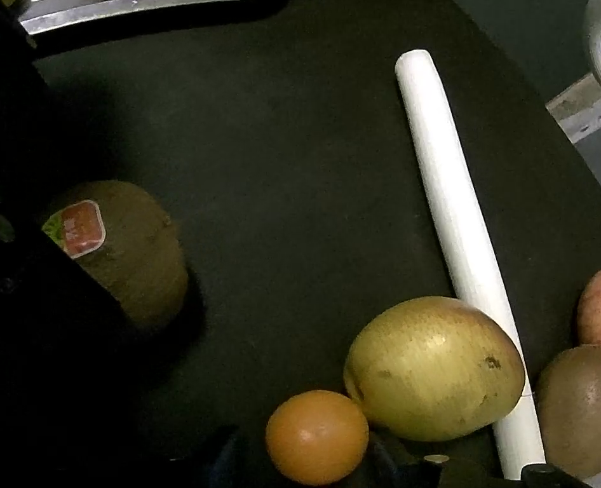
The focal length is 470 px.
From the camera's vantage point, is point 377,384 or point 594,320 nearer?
point 377,384

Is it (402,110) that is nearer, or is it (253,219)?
(253,219)

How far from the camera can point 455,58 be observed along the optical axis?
28.2 centimetres

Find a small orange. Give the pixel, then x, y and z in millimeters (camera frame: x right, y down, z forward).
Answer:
[316, 436], at (5, 62, 144)

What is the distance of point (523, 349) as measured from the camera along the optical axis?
0.730 ft

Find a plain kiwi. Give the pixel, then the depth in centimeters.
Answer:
[584, 407], 17.7 centimeters

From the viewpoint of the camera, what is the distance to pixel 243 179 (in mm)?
203

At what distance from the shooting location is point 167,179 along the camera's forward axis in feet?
0.630

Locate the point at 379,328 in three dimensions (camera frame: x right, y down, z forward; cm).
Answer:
(2.8, 2.9, 16.3)

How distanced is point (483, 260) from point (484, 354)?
0.205 ft

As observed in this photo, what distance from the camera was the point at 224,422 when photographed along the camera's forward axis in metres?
0.166

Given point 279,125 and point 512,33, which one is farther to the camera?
point 512,33

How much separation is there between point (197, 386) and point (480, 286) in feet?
0.413

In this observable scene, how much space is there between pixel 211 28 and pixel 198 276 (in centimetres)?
13.4

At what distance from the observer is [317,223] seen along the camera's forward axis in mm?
206

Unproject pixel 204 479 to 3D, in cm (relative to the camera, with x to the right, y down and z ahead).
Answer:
(-2.3, 5.4, 10.0)

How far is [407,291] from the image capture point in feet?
0.688

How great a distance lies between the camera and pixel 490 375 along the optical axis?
0.480 ft

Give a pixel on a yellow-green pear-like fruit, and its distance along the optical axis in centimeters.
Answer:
(435,366), 14.7 centimeters

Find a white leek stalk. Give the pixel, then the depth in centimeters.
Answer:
[460,242], 20.5 centimeters

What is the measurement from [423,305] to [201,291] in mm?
83
